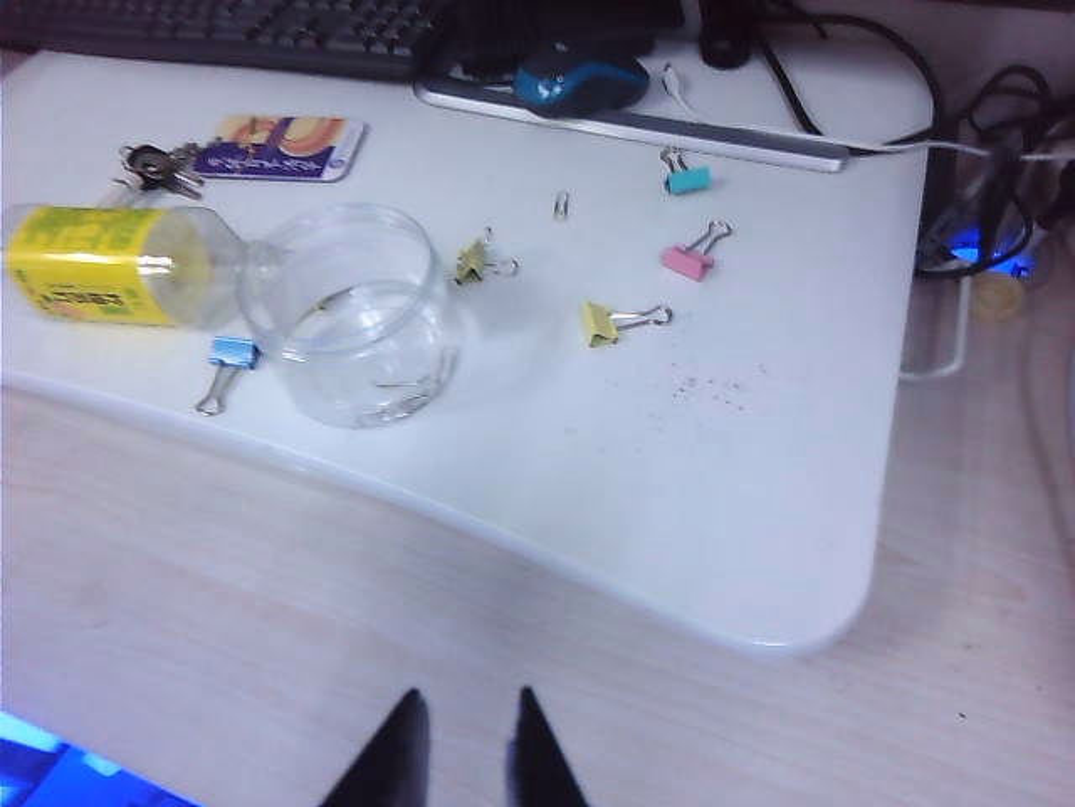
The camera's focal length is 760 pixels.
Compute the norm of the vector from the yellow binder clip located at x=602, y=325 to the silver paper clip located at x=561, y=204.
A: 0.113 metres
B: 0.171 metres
A
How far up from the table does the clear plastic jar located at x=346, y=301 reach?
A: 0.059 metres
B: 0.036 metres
A
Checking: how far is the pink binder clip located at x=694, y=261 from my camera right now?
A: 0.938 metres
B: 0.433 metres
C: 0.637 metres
B
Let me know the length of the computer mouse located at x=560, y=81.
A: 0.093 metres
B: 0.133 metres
A
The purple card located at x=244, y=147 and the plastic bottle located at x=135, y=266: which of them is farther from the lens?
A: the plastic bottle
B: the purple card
B
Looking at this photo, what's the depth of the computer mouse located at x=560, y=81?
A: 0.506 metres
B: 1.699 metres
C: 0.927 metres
A
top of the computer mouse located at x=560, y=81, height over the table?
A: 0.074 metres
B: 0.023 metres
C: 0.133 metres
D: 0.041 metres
D
